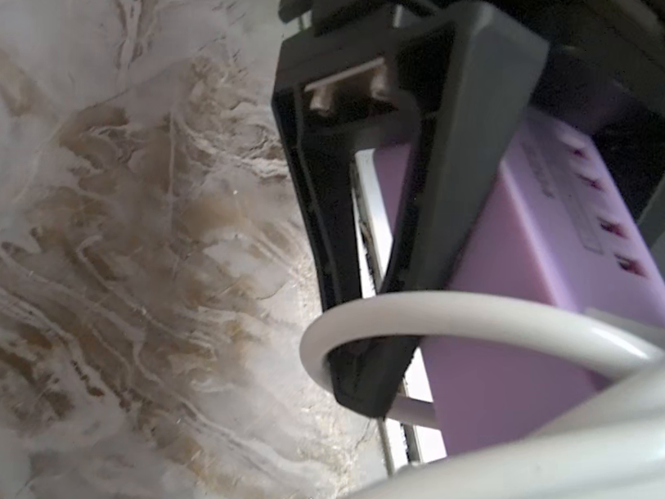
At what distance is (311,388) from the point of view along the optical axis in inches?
12.71

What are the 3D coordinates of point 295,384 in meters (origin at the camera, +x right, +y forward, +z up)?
(-0.024, 0.321, -0.075)

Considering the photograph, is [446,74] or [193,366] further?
[193,366]

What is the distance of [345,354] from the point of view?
12.6 centimetres

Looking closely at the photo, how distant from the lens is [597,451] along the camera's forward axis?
77 mm

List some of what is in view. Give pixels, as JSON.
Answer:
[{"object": "thick white flexible cord", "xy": [587, 460]}]

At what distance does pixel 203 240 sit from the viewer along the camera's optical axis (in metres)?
0.33

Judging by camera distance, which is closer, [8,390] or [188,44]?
[8,390]

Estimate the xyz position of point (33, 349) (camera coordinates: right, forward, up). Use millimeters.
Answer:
(-162, 276, -51)

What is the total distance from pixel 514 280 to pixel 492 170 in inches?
0.82

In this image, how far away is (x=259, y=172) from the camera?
358mm

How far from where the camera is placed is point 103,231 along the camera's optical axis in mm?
310

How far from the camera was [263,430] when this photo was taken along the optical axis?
1.002 feet

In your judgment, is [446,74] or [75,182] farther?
[75,182]

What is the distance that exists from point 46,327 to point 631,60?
0.915ft

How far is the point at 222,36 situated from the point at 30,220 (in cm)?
17.7

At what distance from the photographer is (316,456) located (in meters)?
0.31

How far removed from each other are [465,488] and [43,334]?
0.27 m
